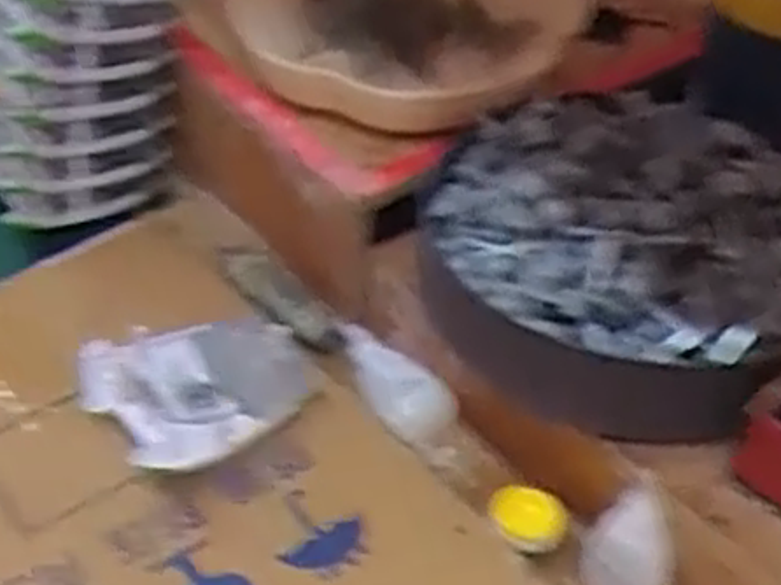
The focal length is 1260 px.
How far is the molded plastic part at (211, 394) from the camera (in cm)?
68.6
